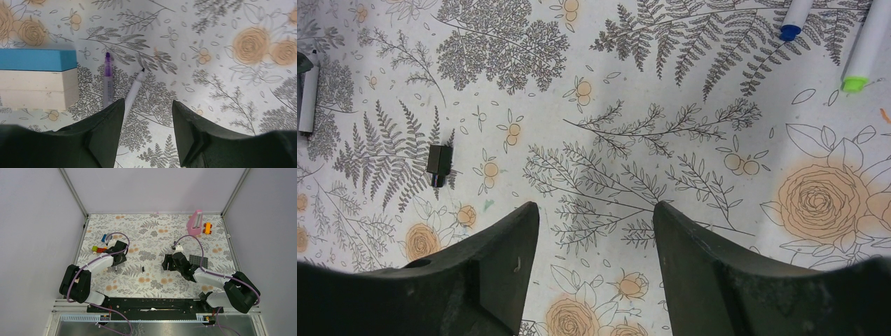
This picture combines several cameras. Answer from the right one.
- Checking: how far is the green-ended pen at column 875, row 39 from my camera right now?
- 14.6 cm
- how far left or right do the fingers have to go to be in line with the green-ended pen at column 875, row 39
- right by 13.6 cm
